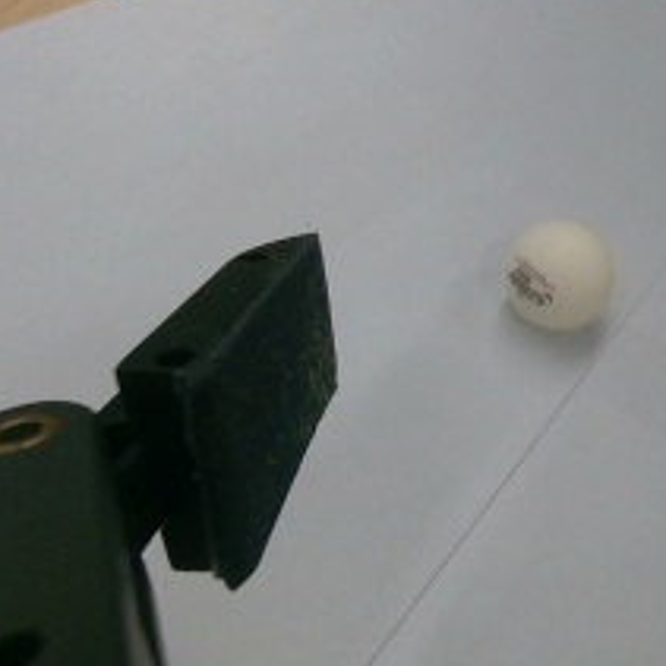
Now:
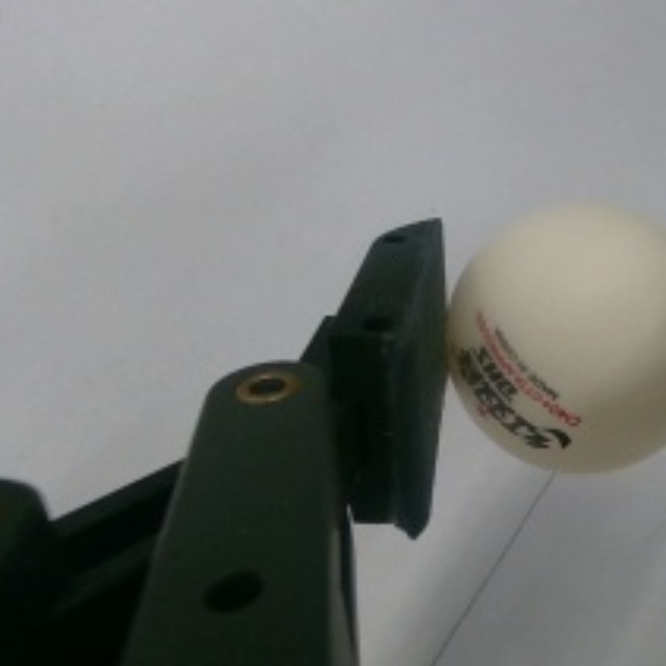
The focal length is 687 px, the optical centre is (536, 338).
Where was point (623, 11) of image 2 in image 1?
[612, 114]
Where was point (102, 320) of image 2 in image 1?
hidden
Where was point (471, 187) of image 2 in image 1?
[505, 223]
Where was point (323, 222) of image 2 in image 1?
[402, 239]
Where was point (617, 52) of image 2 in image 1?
[607, 141]
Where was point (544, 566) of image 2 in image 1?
[559, 462]
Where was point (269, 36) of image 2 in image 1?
[361, 118]
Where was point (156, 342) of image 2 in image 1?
hidden
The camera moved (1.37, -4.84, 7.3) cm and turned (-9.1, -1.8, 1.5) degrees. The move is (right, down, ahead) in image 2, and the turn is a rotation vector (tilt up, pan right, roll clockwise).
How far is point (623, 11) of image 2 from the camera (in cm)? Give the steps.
In image 1: (612, 114)
Lens distortion: small
Without the rotation = (612, 114) rotated by (9.1, 1.8, -1.5) degrees = (632, -18)
Shift in y = -18 - 11 = -29 px
Pixels from centre = -18 - 338 = -356 px
Depth = (focal length * move down - pixels from centre * move ahead) / shift = (687 * (-4.84) - (-356) * 7.3) / (-29) = (-3325.08 - (-2598.8)) / (-29) = -726.28 / (-29) = 25.0 cm
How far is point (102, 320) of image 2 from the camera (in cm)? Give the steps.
In image 1: hidden, so can't triangulate
Depth by eye ~ 16.8 cm
